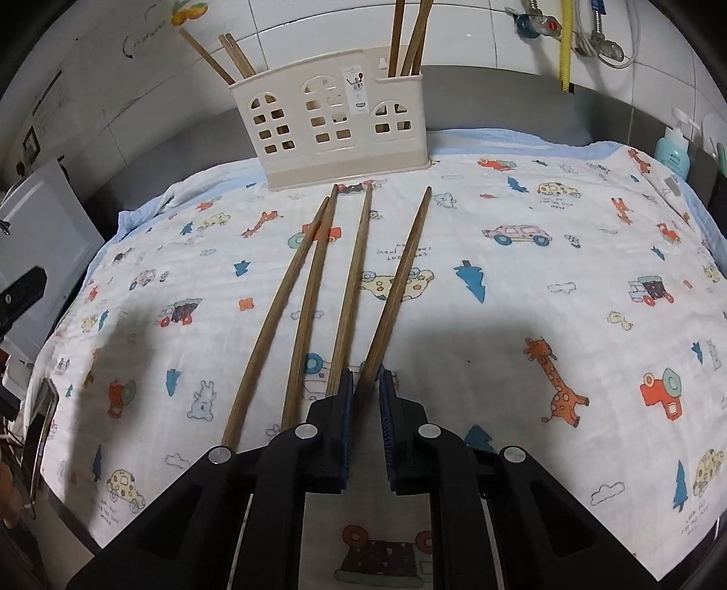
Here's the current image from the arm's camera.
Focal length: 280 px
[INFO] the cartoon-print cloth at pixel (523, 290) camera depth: 6 inches
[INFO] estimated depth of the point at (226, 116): 12 inches
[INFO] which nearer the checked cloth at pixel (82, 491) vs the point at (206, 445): not visible
